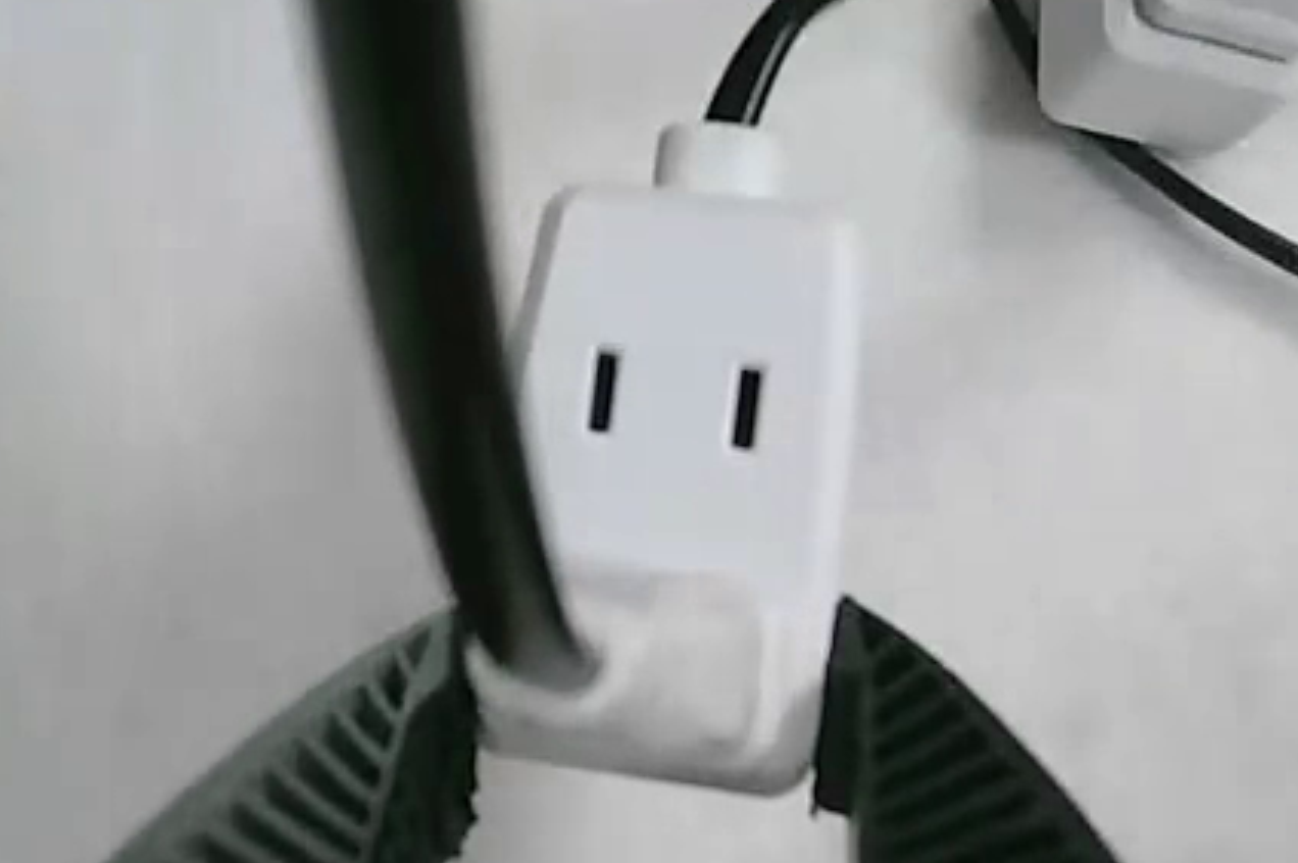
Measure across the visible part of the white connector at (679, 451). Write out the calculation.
Physical span ≈ 6.0 cm
Edges: (631, 774), (729, 126)
Apparent span = √((729 − 631)² + (774 − 126)²) = 655 px
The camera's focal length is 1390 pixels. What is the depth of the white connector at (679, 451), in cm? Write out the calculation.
Distance = focal length × physical span ÷ apparent span = 1390 × 6.0 ÷ 655 = 12.7 cm
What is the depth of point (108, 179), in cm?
19.2
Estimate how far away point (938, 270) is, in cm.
17.1
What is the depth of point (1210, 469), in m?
0.162
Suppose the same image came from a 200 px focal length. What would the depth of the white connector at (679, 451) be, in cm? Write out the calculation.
Distance = focal length × physical span ÷ apparent span = 200 × 6.0 ÷ 655 = 1.8 cm
